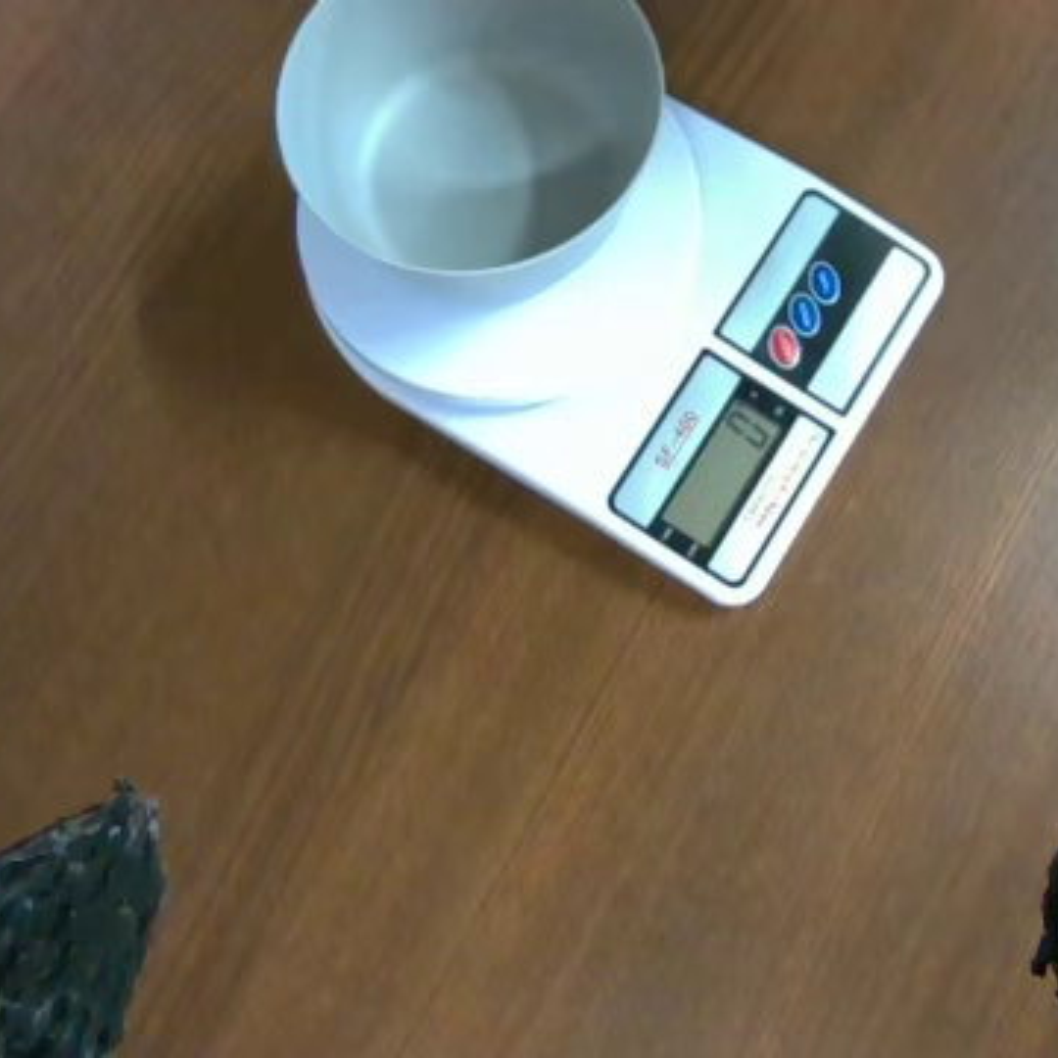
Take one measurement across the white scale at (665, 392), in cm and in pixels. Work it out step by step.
Physical size ≈ 15.3 cm
Edge pixels: (495, 462), (704, 115)
Size in pixels = sqrt((704 - 495)^2 + (462 - 115)^2) = 405 px
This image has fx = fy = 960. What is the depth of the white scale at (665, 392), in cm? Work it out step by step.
Distance = focal length * physical size / size in pixels = 960 * 15.3 / 405 = 36.3 cm
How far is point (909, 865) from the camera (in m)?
0.327
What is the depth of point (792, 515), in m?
0.336
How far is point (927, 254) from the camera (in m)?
0.353
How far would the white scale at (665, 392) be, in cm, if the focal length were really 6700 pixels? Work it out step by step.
Distance = focal length * physical size / size in pixels = 6700 * 15.3 / 405 = 253.1 cm
